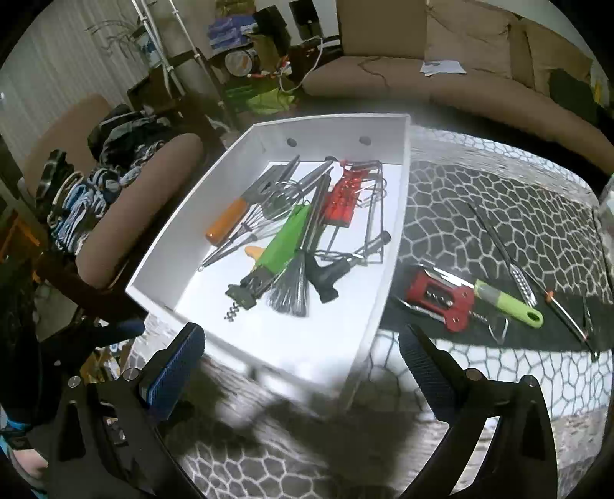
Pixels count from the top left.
Range to the point at (224, 224)? Answer in centimetres.
=> It's roughly 38.4 cm from the lens.
Is it the case that the point at (289, 124) is closer to the camera than the point at (152, 189)?
=> Yes.
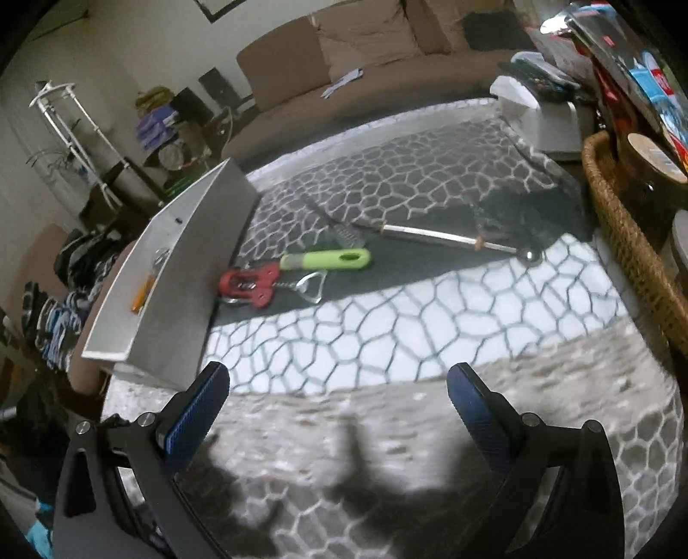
Range to the point at (362, 150)? Answer in centimetres.
=> It's roughly 45.8 cm from the lens.
Is it the case that the point at (419, 387) is closer to the camera than the point at (512, 172)?
=> Yes.
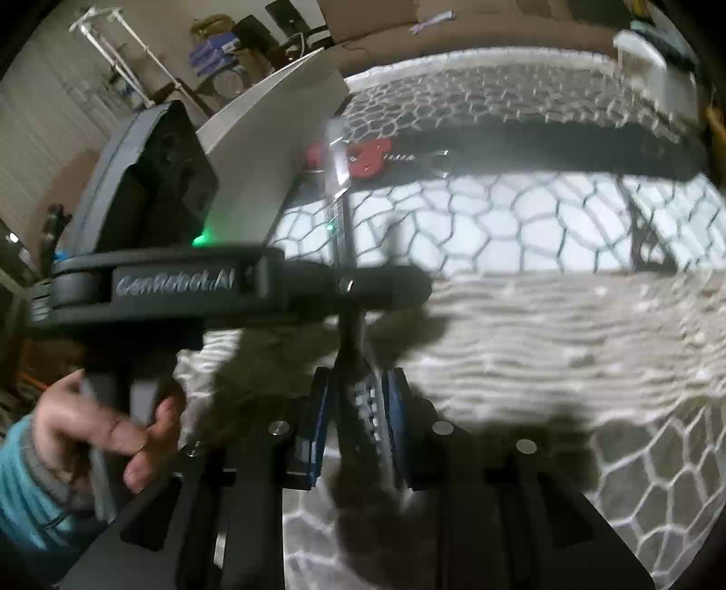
Range to the point at (191, 385)? Answer in centimetres.
=> It's roughly 21.6 cm from the lens.
Is it the case that the point at (336, 182) is closer to the camera than the point at (370, 179)?
=> Yes.
